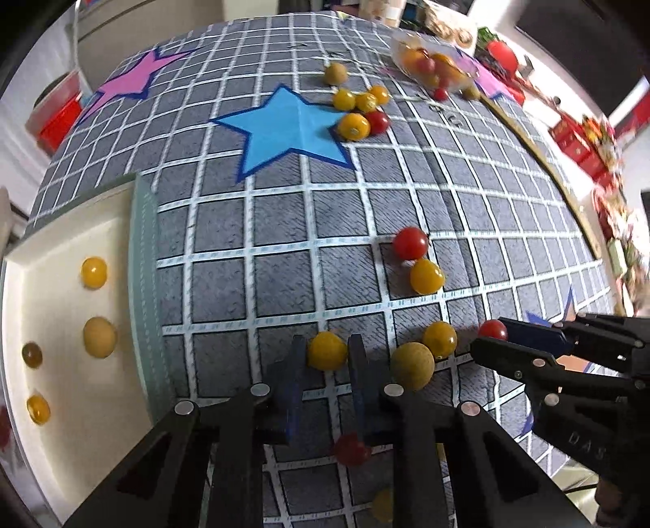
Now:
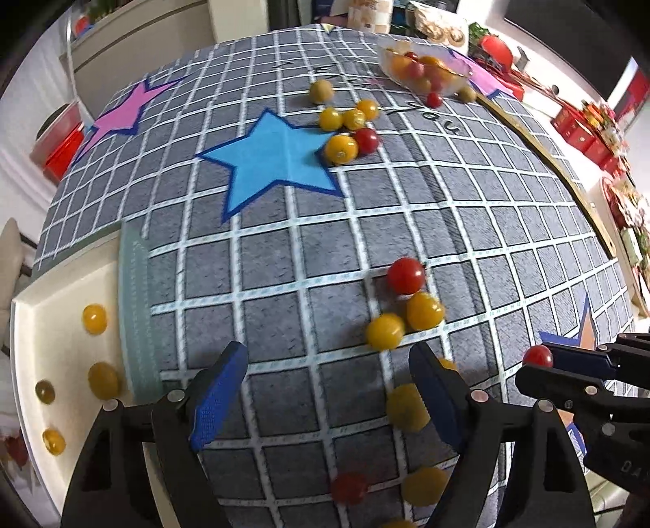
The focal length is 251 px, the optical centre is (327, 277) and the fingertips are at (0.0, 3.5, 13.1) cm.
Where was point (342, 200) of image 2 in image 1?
[353, 172]
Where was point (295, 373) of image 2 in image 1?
[303, 328]
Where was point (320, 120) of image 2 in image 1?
[334, 100]
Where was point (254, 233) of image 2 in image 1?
[268, 194]
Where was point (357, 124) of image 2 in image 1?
[369, 106]
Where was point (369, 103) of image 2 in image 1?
[381, 89]
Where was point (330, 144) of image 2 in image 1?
[343, 121]
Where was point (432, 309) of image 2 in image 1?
[433, 275]
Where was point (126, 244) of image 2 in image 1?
[138, 195]
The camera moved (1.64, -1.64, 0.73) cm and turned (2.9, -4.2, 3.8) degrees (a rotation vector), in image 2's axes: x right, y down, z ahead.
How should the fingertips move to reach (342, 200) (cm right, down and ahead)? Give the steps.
In image 1: (353, 172)
Lens distortion: small
Without the rotation = (353, 172) rotated by (-2.9, 4.2, -3.8) degrees = (364, 184)
Shift in x = 364 - 342 = 22 px
Pixels from centre = 364 - 327 = 37 px
Depth = (focal length · move right - pixels from centre · move ahead) / shift = (251 · 1.64 - 37 · 0.73) / 22 = (411.64 - 27.01) / 22 = 384.63 / 22 = 17.5 cm
Right of the camera ≈ 1.1 cm
Down from the camera ≈ -5.6 cm
From the fingertips = (right, down, depth) - fingertips = (1.1, -5.6, 17.5) - (0.0, 3.5, 13.1) = (1.1, -9.1, 4.4) cm
Between the fingers? no
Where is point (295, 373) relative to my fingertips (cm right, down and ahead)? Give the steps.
In image 1: (303, 328)
Lens distortion: too large to triangulate
Depth ≈ 12.9 cm
Right of the camera ≈ -1.7 cm
Down from the camera ≈ 5.3 cm
From the fingertips = (right, down, depth) - fingertips = (-1.7, 5.3, 12.9) - (0.0, 3.5, 13.1) = (-1.7, 1.8, -0.2) cm
Between the fingers? maybe
